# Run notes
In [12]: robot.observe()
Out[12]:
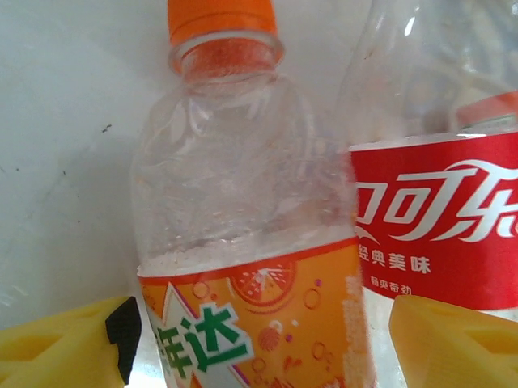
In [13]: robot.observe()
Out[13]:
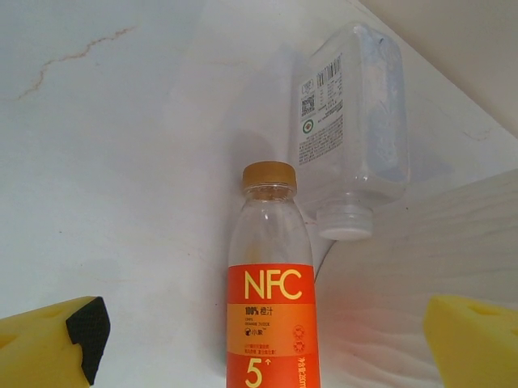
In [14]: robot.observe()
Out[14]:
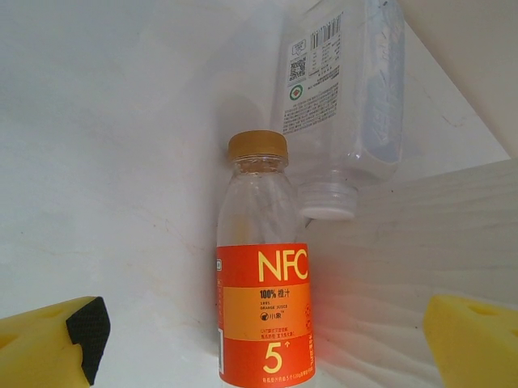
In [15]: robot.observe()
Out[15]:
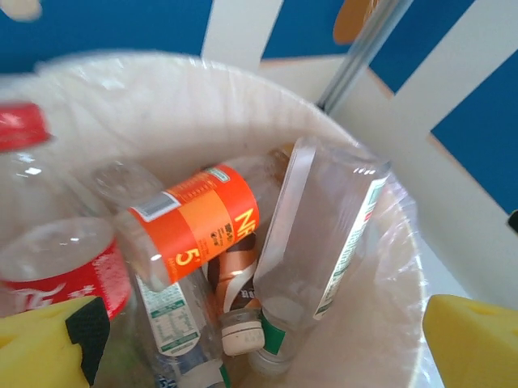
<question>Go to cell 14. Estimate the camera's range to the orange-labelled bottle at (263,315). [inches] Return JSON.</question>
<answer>{"result_in": 6.7}</answer>
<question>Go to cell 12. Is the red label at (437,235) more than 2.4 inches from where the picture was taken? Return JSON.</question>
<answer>{"result": true}</answer>
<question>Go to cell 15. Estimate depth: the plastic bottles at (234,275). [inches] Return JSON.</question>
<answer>{"result_in": 10.2}</answer>
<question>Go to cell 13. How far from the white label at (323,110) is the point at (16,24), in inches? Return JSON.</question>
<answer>{"result_in": 8.6}</answer>
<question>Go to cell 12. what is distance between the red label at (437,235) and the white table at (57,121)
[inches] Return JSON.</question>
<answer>{"result_in": 4.3}</answer>
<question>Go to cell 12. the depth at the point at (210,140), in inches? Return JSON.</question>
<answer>{"result_in": 3.0}</answer>
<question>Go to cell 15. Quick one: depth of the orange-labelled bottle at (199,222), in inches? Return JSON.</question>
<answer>{"result_in": 8.0}</answer>
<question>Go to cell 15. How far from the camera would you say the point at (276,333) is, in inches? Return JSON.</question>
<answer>{"result_in": 10.1}</answer>
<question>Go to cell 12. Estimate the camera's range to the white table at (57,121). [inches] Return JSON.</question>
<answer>{"result_in": 3.5}</answer>
